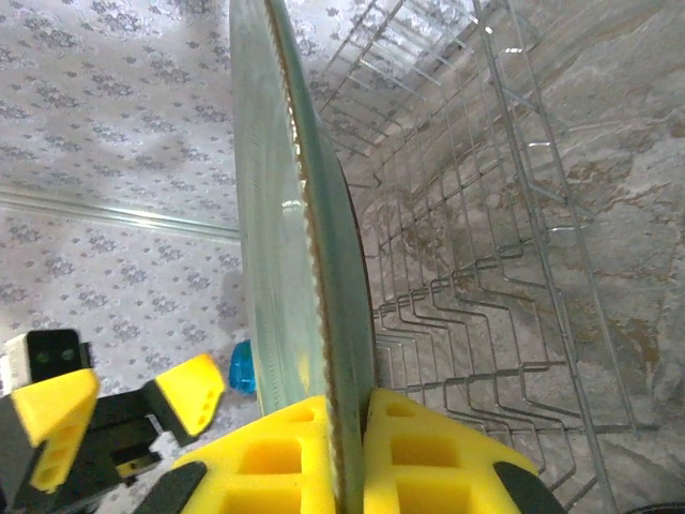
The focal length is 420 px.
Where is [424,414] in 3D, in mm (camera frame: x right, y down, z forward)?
(15, 30, 80)

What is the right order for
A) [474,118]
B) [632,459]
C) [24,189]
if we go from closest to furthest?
[632,459] < [474,118] < [24,189]

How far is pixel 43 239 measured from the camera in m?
0.796

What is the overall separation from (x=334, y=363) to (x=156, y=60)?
1.891ft

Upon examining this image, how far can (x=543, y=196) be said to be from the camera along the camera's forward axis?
36.5 cm

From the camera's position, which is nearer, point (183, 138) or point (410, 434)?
point (410, 434)

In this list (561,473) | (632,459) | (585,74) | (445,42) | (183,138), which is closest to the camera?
(632,459)

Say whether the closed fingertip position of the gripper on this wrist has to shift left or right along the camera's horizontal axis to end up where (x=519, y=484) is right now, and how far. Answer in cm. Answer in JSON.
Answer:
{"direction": "right", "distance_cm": 2.3}

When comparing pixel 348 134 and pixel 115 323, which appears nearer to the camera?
pixel 348 134

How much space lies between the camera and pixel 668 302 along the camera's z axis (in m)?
0.271

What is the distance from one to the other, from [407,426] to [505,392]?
338mm

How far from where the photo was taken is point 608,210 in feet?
1.027

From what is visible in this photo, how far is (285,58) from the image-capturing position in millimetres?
78

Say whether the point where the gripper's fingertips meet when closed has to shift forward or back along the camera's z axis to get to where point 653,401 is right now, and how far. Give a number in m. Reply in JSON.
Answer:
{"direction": "forward", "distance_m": 0.178}

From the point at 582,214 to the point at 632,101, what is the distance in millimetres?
89

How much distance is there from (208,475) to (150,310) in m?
0.879

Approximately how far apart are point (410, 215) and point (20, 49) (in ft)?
1.681

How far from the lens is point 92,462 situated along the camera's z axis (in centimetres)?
27.9

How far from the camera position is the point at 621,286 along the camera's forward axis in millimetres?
298

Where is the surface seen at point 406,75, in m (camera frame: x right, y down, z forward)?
(0.083, -0.244, 0.558)

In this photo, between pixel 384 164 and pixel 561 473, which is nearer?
pixel 561 473

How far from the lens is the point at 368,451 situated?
2.62 inches

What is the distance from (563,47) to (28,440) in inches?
18.85

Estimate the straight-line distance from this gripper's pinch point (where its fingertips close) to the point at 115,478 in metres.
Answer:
0.269

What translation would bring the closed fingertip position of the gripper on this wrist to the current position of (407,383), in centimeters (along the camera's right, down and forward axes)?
(7.4, 11.4, 40.0)

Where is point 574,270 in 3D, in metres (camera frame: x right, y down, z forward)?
(0.184, 0.010, 0.331)

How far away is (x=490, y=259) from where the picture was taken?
40.4cm
